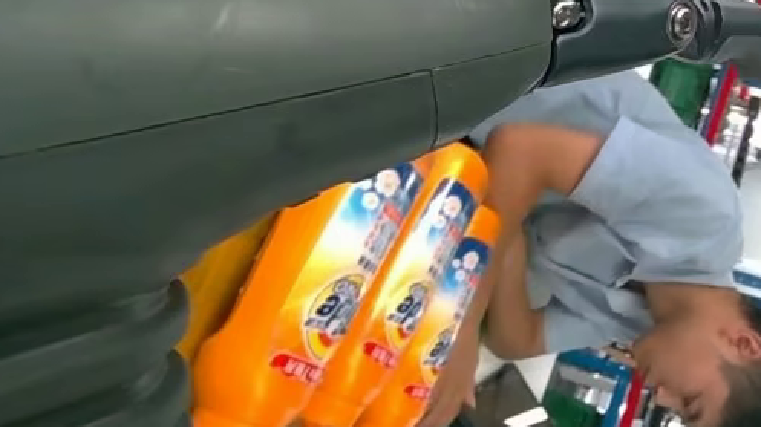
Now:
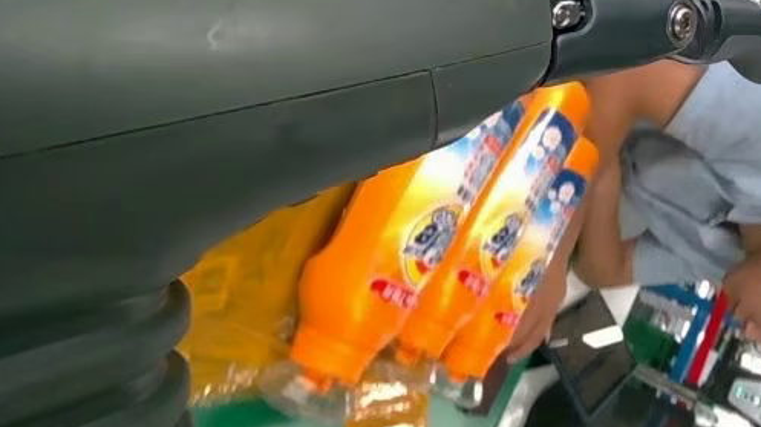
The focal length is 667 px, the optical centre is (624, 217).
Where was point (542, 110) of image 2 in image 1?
[441, 181]
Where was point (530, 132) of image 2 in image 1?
[430, 201]
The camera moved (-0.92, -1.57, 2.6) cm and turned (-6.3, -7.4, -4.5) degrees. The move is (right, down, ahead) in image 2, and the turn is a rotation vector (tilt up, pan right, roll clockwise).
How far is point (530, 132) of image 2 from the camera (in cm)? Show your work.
Match in image 1: (430, 201)
Lens distortion: small
Without the rotation = (430, 201) rotated by (6.3, 7.4, 4.5) degrees = (524, 117)
Disparity in y = 117 - 132 = -15 px
Pixels from centre = 117 - 217 = -100 px
Depth = (focal length · move down - pixels from centre · move ahead) / disparity = (667 · (-1.57) - (-100) · 2.6) / (-15) = (-1047.19 - (-260)) / (-15) = -787.19 / (-15) = 52.5 cm
